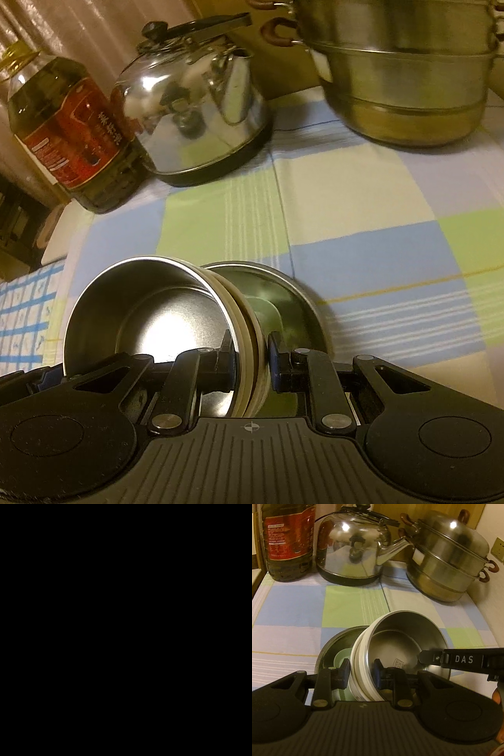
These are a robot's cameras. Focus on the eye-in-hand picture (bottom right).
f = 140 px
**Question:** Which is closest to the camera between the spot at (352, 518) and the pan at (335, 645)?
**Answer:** Closer: the pan at (335, 645)

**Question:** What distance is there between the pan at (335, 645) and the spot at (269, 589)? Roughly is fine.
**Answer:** I get 29 cm.

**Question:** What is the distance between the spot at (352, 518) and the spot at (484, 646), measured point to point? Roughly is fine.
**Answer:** Best guess: 59 cm.

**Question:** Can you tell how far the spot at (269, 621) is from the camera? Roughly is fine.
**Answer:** Close to 27 cm.

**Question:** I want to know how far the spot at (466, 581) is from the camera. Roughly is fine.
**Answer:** About 40 cm.

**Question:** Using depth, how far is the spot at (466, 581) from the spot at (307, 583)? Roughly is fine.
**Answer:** Somewhere around 51 cm.

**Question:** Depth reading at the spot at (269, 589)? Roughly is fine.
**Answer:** 32 cm.

